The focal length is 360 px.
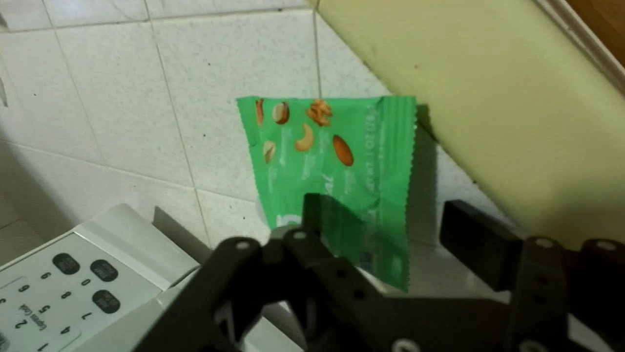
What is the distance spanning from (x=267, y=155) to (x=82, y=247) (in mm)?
152

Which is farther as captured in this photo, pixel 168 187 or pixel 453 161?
pixel 168 187

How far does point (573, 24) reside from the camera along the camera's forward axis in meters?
0.113

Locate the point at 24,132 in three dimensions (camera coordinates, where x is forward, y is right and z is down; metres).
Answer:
(0.367, -0.298, -0.046)

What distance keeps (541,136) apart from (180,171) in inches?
8.63

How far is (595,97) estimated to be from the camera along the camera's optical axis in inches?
4.54

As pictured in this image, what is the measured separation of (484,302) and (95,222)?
25.1 cm

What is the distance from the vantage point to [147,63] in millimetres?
223

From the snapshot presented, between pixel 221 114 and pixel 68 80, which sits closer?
pixel 221 114

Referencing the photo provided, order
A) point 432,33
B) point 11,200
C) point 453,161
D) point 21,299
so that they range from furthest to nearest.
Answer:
point 11,200 → point 21,299 → point 453,161 → point 432,33

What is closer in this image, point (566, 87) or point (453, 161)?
point (566, 87)

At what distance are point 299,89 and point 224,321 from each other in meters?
0.117

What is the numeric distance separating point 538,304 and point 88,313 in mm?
226

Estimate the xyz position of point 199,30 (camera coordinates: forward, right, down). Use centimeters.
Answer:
(19.1, -6.1, -7.8)

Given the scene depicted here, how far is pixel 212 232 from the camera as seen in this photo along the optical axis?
0.888 feet

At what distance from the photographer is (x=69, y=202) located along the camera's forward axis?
389 millimetres

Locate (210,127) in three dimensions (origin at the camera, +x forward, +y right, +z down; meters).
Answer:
(0.219, -0.064, -0.031)

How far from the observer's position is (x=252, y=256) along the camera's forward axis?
11.0cm

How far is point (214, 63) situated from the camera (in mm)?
195

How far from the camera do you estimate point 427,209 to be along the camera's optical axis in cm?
16.8

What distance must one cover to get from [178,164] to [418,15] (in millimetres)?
189

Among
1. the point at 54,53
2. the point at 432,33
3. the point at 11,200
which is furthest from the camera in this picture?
the point at 11,200

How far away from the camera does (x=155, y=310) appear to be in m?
0.218
